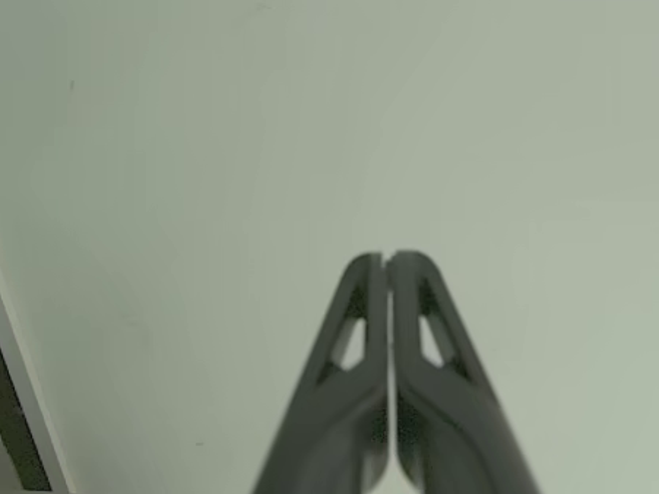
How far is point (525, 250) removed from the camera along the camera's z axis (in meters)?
0.731

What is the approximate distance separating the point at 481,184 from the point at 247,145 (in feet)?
0.761

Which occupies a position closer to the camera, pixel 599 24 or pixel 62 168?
pixel 599 24

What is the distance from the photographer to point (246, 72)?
0.650m

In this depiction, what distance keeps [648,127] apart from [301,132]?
0.326 metres

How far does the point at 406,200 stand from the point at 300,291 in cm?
16.3

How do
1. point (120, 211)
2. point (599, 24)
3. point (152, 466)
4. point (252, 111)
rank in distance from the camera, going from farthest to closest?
1. point (152, 466)
2. point (120, 211)
3. point (252, 111)
4. point (599, 24)

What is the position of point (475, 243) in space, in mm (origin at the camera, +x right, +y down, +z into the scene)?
(153, -4, 732)

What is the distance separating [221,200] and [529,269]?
32.9 cm

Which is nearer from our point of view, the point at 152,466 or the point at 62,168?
the point at 62,168

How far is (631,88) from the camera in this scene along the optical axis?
625mm

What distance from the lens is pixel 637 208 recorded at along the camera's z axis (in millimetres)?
691

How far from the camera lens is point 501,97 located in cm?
64.2

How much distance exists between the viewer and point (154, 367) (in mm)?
866

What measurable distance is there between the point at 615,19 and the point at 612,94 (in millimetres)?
69

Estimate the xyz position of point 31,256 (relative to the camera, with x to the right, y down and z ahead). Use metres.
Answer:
(-0.321, 0.010, 0.789)

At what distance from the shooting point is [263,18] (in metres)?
0.622

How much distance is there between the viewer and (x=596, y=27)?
597mm

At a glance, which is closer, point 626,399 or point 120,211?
point 120,211

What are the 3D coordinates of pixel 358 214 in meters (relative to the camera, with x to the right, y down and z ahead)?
(0.031, -0.034, 0.724)

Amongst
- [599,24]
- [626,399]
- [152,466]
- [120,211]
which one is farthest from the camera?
[152,466]

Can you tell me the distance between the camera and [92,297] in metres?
0.814

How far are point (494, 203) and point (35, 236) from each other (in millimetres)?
483
